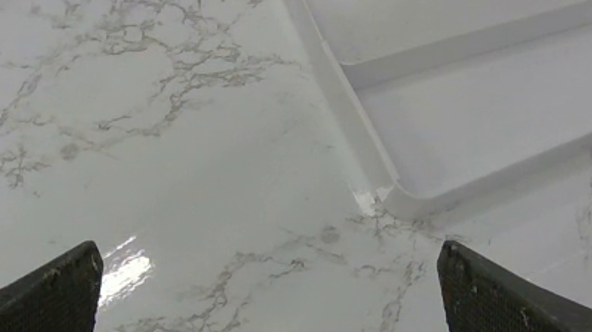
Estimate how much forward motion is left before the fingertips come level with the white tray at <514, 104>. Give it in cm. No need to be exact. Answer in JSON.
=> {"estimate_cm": 25}
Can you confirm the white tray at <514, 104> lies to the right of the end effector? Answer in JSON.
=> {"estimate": true}
